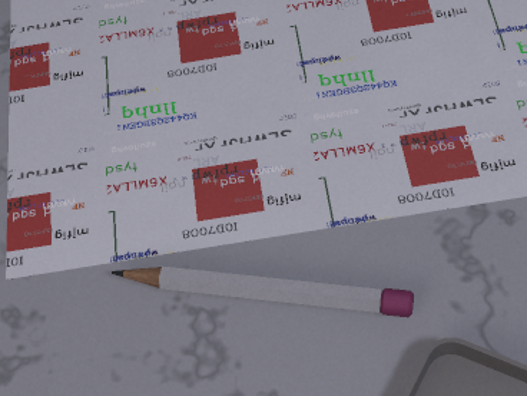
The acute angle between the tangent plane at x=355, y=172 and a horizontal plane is 0 degrees.
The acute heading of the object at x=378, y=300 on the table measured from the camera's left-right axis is 11 degrees.
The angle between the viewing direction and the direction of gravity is 36 degrees.
